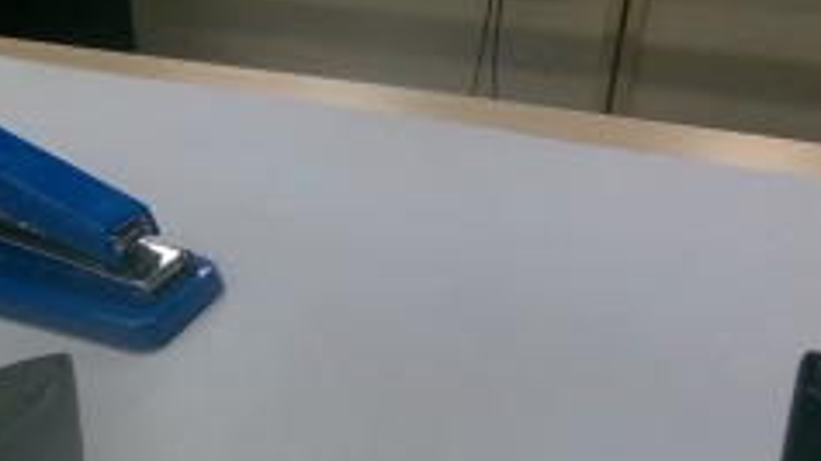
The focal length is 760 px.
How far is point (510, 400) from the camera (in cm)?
23.0
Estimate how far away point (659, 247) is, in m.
0.299
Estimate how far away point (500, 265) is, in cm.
29.3
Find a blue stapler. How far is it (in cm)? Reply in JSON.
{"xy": [29, 244], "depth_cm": 26.9}
